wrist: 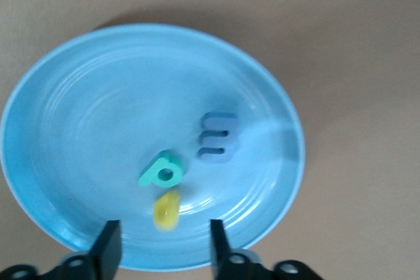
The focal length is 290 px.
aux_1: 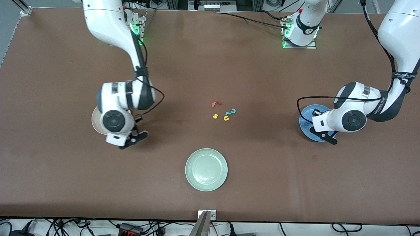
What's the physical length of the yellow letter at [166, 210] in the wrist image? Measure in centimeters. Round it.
3

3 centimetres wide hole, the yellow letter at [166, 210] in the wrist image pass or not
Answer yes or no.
yes

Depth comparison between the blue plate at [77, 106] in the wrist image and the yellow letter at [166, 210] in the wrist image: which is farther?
yellow letter

